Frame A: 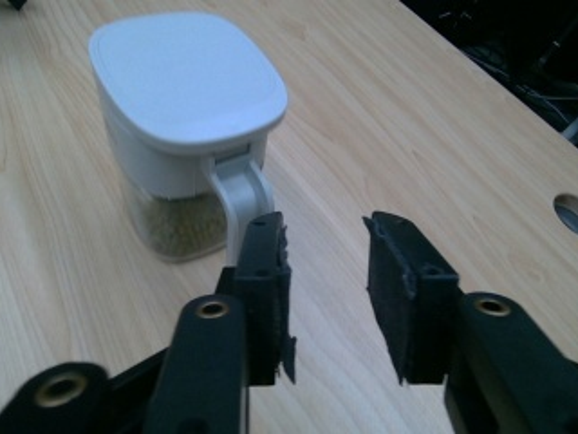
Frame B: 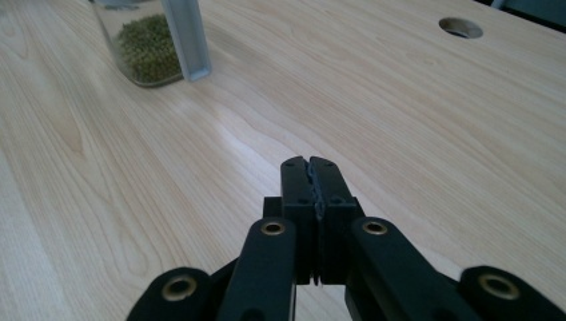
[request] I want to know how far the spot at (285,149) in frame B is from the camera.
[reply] about 21.0 cm
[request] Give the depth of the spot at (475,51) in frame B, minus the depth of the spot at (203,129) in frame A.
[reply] 14.6 cm
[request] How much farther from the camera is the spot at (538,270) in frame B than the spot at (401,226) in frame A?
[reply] 7.2 cm
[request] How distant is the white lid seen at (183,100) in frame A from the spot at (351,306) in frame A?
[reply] about 15.9 cm
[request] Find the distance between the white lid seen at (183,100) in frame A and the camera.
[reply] about 16.3 cm
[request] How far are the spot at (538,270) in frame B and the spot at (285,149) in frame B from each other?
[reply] about 16.6 cm
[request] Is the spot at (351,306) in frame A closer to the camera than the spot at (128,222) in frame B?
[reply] no
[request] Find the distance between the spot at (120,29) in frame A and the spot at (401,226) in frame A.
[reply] about 16.1 cm
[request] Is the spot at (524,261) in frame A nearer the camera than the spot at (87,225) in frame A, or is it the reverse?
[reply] the spot at (87,225) in frame A
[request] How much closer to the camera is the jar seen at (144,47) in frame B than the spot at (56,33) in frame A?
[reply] 12.5 cm
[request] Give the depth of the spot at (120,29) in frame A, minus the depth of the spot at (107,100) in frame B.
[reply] -5.4 cm
